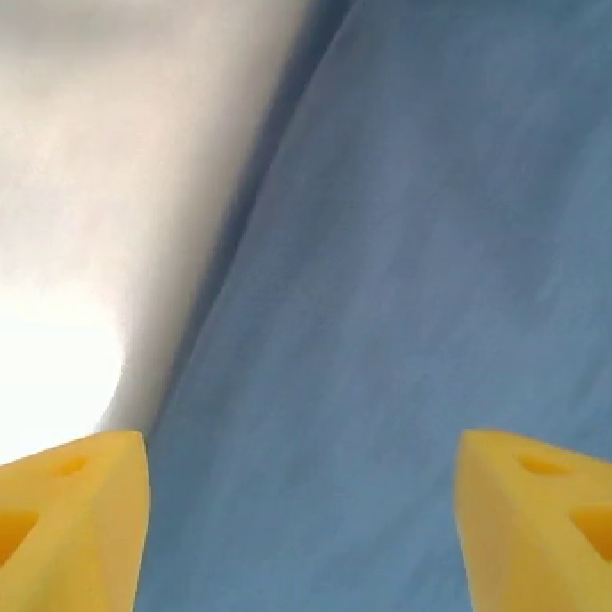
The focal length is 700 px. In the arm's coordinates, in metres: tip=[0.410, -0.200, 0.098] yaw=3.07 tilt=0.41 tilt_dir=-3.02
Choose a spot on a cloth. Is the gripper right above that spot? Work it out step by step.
Cloth: pixel (564, 210)
Where the gripper would land: (167, 247)
Error right in the picture ≈ 0.112 m
Error up in the picture ≈ -0.008 m (as if seen from straight overhead; perspective puts the point's pixel above the landing spot)
Picture right, in the arm's axes = (cos(yaw), sin(yaw)) = (cos(3.07), sin(3.07)) = (-0.997, 0.072)
Picture up, in the arm's axes = (-sin(yaw), cos(yaw)) = (-0.072, -0.997)
Move = error right * picture right + error up * picture up = 0.112 * (-0.997, 0.072) + (-0.008) * (-0.072, -0.997) = (-0.111, 0.016) m
Target = tip + move = (0.410, -0.200) + (-0.111, 0.016) = (0.299, -0.184) m
Length of the move = sqrt((-0.111)^2 + 0.016^2) = 0.112 m
Lined up (within 0.02 m)? 0.112 >= 0.02, so no
